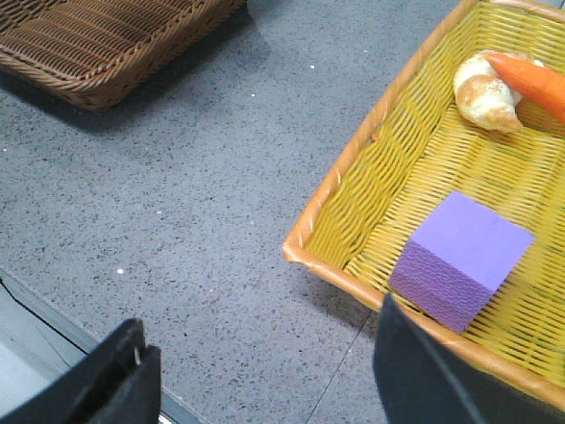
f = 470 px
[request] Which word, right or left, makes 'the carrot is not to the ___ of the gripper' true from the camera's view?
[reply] Left.
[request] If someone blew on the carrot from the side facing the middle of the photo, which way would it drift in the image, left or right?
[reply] Right.
